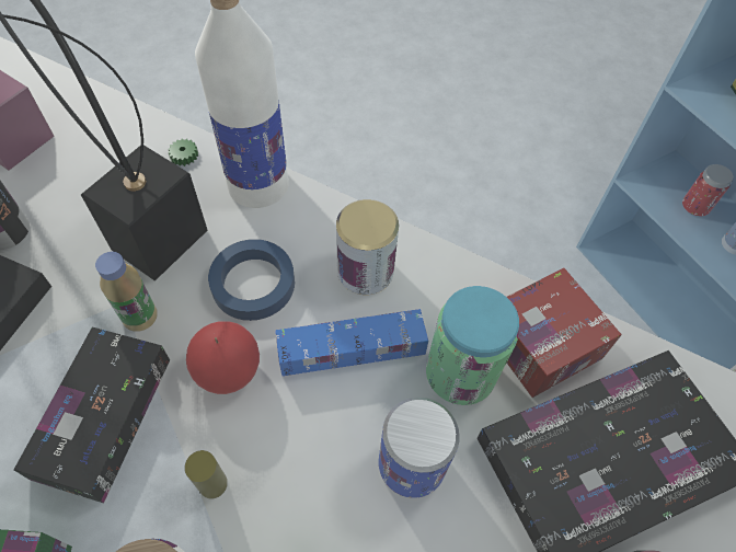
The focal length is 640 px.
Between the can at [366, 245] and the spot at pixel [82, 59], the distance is 1.889 m.
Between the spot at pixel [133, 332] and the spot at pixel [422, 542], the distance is 0.422 m.
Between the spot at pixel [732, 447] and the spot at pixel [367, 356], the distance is 0.400 m.
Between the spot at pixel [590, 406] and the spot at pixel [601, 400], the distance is 0.016 m.
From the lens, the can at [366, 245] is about 0.733 m away.
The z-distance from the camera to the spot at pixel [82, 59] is 2.178 m.
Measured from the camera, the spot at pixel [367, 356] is 0.757 m away.
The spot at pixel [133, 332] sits 0.787 m from the camera.
